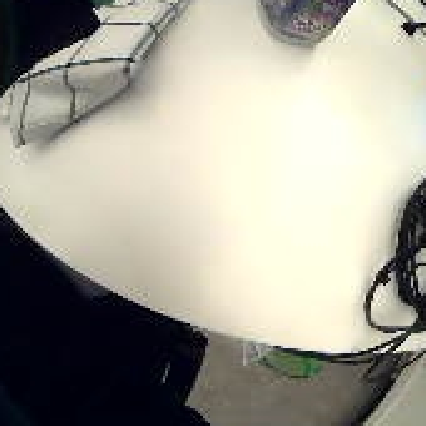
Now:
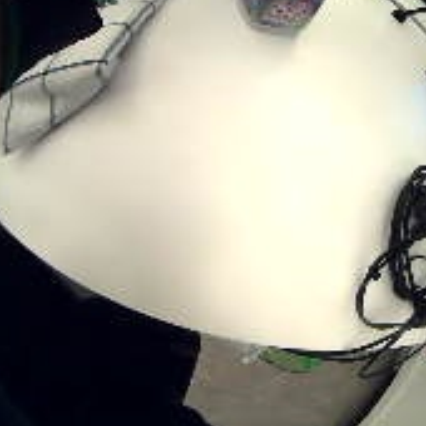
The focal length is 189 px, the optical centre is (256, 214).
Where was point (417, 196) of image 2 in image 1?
[424, 205]
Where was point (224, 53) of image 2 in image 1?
[244, 60]
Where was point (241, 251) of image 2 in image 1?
[258, 253]
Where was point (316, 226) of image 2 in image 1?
[329, 231]
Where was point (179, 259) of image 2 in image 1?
[196, 259]
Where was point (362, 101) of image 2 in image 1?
[373, 112]
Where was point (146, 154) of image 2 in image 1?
[167, 154]
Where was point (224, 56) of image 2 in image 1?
[244, 63]
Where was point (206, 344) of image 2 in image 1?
[210, 346]
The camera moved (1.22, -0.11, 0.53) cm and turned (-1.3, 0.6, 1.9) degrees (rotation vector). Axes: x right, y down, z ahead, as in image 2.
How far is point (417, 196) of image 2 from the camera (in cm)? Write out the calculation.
Match in image 1: (424, 205)
Lens distortion: too large to triangulate
Depth by eye ≈ 16.6 cm
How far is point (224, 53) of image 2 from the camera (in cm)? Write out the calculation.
Match in image 1: (244, 60)
Lens distortion: too large to triangulate
Depth by eye ≈ 14.4 cm
